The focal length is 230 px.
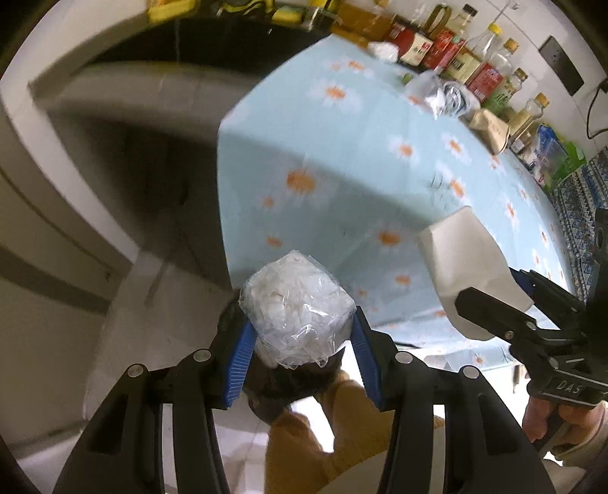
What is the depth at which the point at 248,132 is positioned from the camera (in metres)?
0.173

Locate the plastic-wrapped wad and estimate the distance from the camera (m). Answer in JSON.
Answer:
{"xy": [298, 308], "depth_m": 0.103}

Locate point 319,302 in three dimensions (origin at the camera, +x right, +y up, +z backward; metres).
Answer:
(0.007, -0.022, -0.106)

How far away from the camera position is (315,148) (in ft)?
0.599

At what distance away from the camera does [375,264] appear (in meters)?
0.285

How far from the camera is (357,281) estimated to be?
34.9 centimetres

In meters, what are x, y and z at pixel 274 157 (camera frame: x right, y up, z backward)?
(-0.025, 0.079, -0.181)

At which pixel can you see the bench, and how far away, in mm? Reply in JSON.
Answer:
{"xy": [380, 152], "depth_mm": 202}

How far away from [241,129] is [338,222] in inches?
5.06

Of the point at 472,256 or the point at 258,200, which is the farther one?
the point at 258,200

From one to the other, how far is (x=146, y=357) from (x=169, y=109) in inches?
38.01

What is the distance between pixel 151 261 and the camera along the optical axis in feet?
2.868

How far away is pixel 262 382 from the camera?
441 millimetres

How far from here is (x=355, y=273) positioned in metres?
0.331

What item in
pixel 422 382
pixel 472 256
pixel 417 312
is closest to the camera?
pixel 422 382

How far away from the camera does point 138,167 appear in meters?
0.289

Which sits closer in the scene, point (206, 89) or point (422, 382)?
point (422, 382)

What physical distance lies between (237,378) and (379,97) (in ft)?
1.080

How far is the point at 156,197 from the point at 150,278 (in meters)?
0.642
